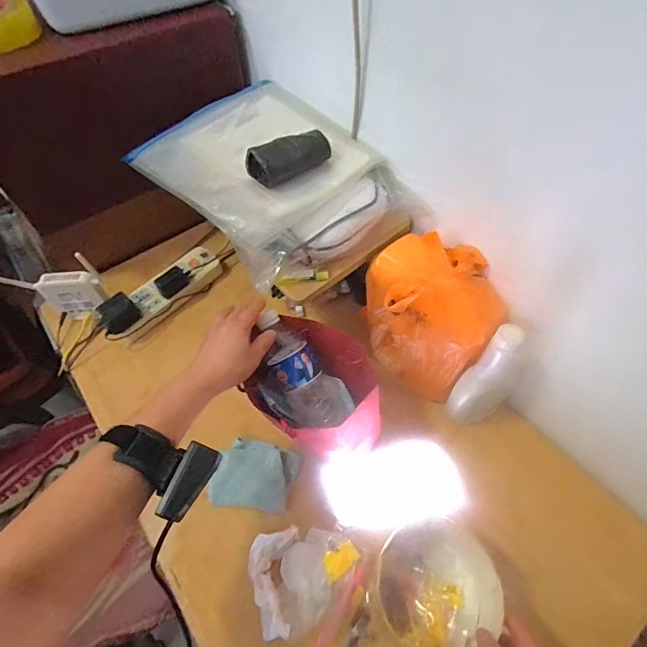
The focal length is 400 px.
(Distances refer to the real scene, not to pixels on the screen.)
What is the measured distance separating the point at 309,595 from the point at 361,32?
69.6cm

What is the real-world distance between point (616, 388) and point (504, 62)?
1.667 feet

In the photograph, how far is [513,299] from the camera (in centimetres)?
61.0

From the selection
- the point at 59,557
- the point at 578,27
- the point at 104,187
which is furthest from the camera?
the point at 104,187

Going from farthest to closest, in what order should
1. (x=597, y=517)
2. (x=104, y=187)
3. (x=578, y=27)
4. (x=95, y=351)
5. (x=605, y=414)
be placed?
(x=104, y=187) → (x=95, y=351) → (x=605, y=414) → (x=597, y=517) → (x=578, y=27)

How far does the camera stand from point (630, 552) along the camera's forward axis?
548 mm

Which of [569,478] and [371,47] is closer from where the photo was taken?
[371,47]

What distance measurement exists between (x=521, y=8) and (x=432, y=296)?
0.35m

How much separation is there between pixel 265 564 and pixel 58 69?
799 mm

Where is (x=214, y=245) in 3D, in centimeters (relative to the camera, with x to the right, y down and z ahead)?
(-22.6, -16.1, 82.7)

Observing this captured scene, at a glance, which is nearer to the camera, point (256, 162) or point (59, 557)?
point (59, 557)

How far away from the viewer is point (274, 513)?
0.56m

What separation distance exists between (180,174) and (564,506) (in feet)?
2.60

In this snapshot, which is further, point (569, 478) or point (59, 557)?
point (569, 478)

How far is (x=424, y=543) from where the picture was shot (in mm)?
521

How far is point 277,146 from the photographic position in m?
0.53

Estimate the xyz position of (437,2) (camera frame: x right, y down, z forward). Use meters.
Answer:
(0.136, -0.382, 0.477)

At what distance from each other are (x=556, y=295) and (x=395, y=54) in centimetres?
43.7

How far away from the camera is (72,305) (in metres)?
0.74

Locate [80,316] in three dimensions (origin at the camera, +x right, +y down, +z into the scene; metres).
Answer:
(-0.462, -0.014, 0.762)

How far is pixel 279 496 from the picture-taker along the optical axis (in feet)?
1.87

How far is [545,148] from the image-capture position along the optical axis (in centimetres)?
52.9

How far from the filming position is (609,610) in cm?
55.0
